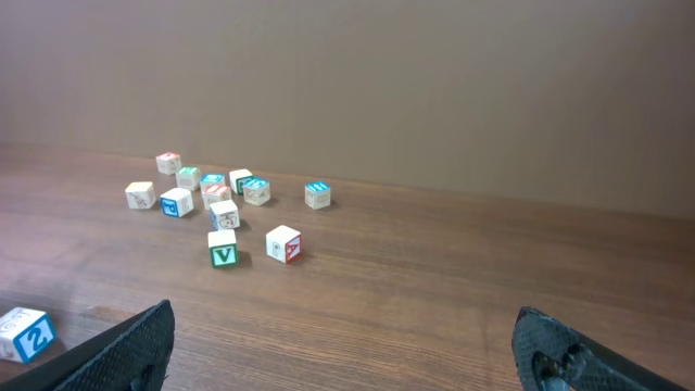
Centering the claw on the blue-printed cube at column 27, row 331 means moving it 25 cm left and 14 cm down.
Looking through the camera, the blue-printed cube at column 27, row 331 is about 28 cm away.
